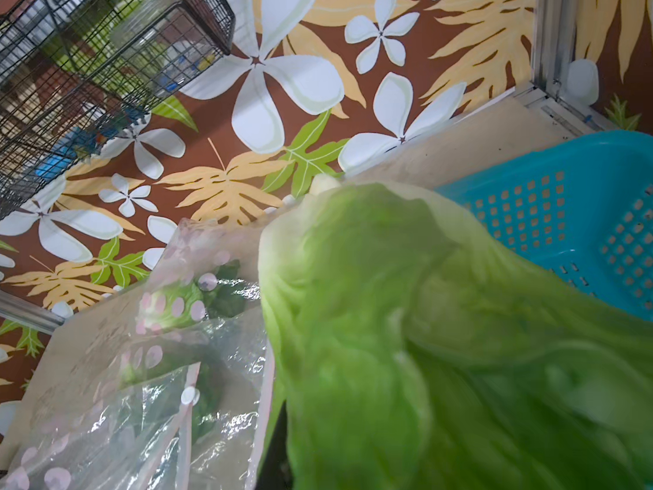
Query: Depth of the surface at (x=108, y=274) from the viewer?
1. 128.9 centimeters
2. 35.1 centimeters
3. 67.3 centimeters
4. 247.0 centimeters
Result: 3
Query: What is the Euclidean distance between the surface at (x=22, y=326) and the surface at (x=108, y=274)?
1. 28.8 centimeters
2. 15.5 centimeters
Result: 1
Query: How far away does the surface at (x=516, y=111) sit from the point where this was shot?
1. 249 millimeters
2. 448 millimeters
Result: 2
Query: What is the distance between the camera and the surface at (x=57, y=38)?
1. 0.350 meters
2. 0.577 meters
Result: 1
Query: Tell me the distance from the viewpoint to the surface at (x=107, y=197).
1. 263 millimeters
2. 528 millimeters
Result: 2
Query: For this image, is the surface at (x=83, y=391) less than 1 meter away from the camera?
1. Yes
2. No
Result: 1
